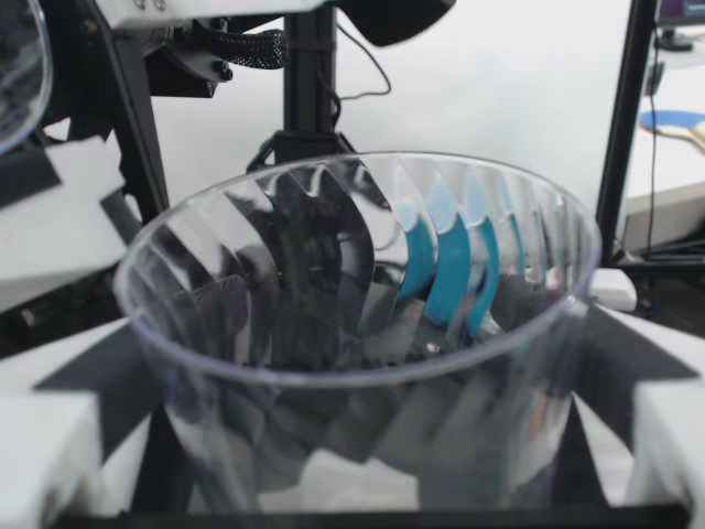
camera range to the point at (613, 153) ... 70.8 cm.
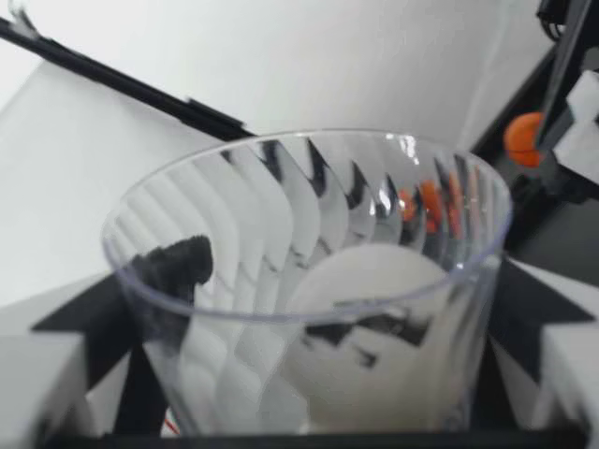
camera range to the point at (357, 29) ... 81.2 cm.
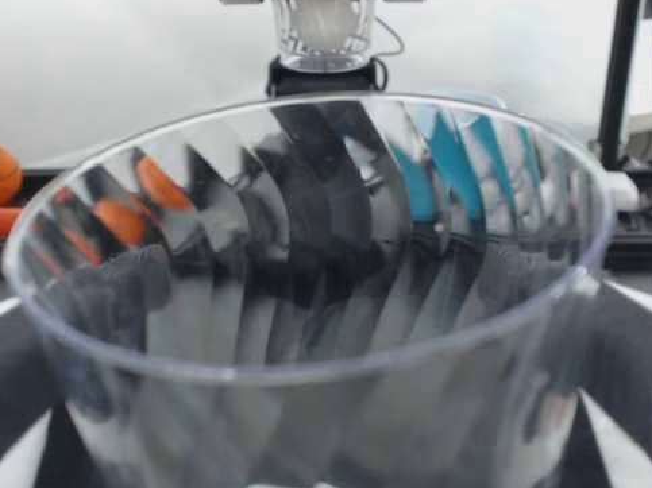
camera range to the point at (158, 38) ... 98.1 cm.
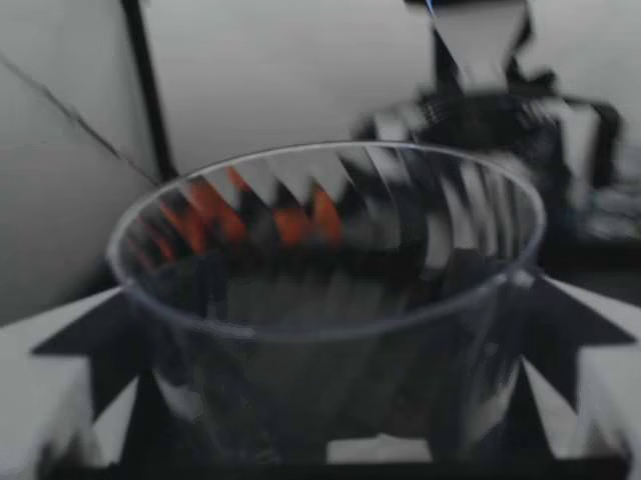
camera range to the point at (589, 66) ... 85.8 cm.
